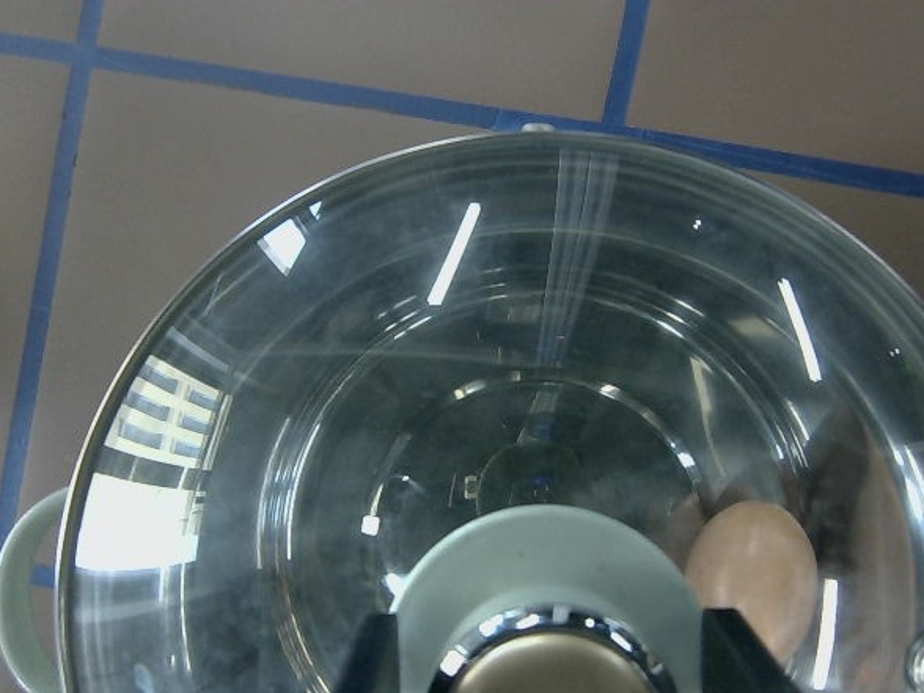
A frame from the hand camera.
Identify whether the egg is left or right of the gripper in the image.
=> right
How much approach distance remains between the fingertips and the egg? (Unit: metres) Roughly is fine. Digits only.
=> 0.08
